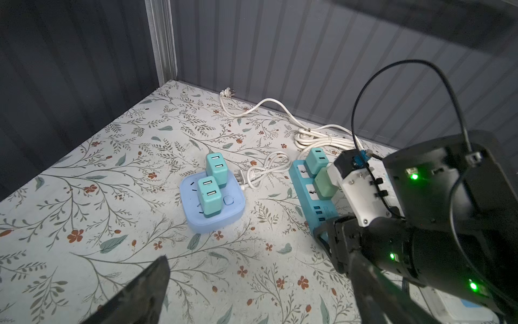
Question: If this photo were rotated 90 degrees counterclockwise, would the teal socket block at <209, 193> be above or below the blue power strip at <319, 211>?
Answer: below

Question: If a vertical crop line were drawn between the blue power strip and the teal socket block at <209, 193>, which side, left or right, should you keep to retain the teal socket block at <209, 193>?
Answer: left

